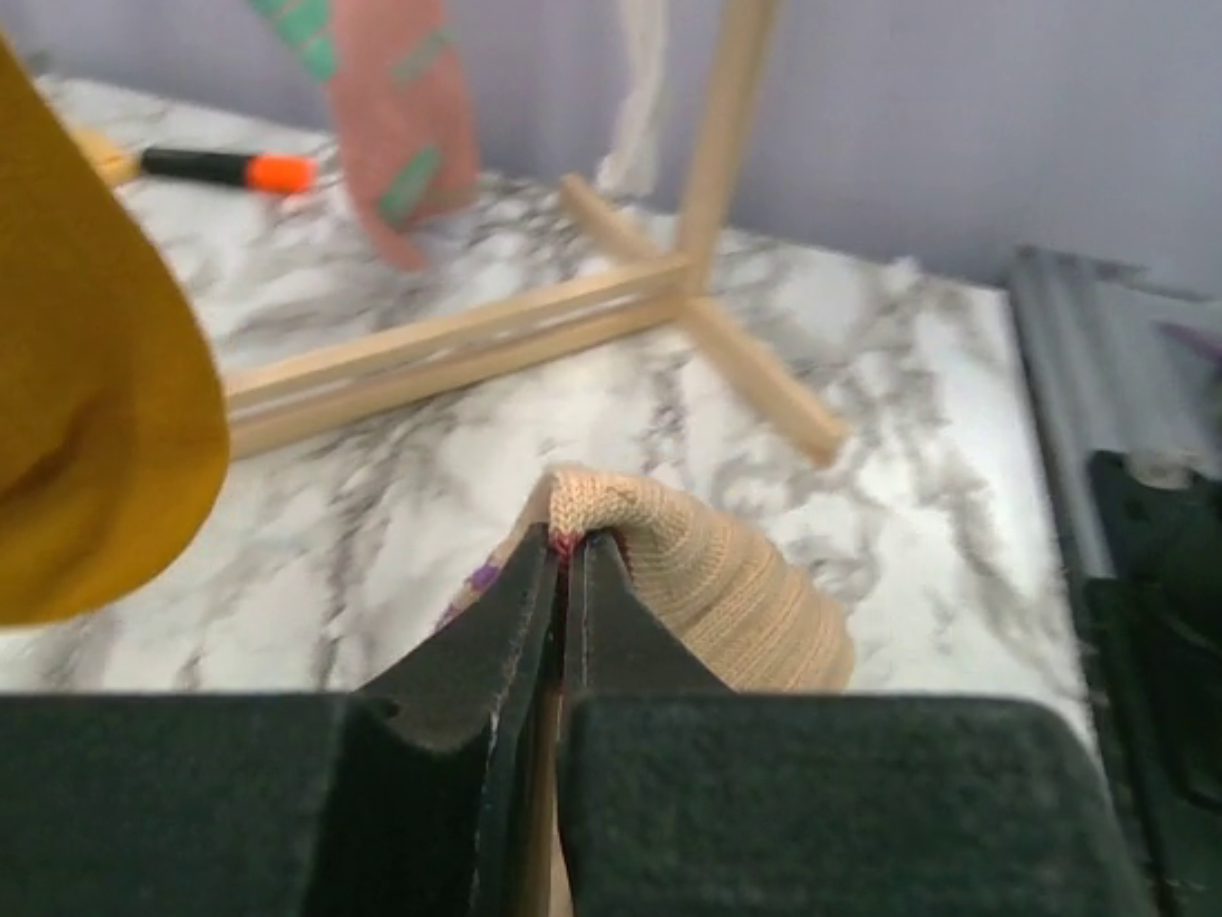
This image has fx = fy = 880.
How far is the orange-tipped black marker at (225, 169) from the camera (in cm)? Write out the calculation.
Actual span ≈ 10.7 cm
Opposite edges: (141, 165), (312, 175)
Apparent span = √((312 - 141)² + (175 - 165)²) = 171 px
Distance = focal length · actual span / apparent span = 880 · 10.7 / 171 = 55.1 cm
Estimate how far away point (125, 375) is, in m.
0.170
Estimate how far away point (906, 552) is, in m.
0.417
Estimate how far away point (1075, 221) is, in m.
0.610
